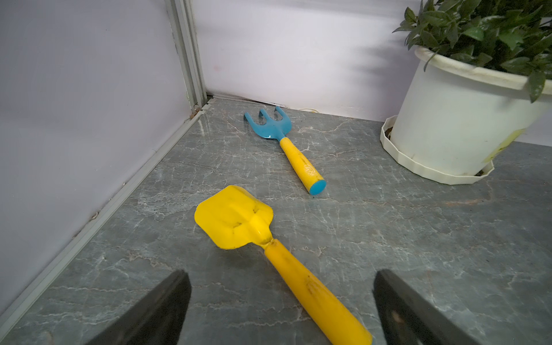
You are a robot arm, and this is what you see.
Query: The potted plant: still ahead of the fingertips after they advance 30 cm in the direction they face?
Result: No
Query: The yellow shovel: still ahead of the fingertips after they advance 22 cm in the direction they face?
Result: No
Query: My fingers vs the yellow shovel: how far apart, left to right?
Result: Left: 4.5 cm
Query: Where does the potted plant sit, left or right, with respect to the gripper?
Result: Right
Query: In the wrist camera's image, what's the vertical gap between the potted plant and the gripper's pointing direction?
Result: Up: 6.5 cm
